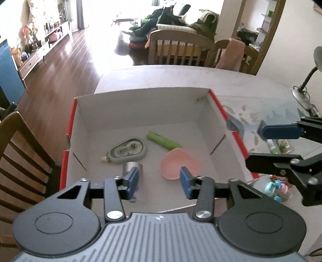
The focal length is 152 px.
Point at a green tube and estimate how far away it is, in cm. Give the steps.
Pixel: (164, 140)
Endpoints: (147, 134), (176, 147)
Span in the image = √((176 - 147)² + (147 - 134)²) = 32 px
Actual span ≈ 6.9 cm
Depth = focal length × actual span / span in the image = 152 × 6.9 / 32 = 32.8 cm
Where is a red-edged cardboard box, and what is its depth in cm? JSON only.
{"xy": [219, 110], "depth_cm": 27.6}
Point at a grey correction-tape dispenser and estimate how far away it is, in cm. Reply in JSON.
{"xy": [128, 150], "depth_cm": 30.0}
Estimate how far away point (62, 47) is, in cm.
236.4
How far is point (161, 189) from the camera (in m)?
0.27
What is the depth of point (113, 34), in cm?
272.4
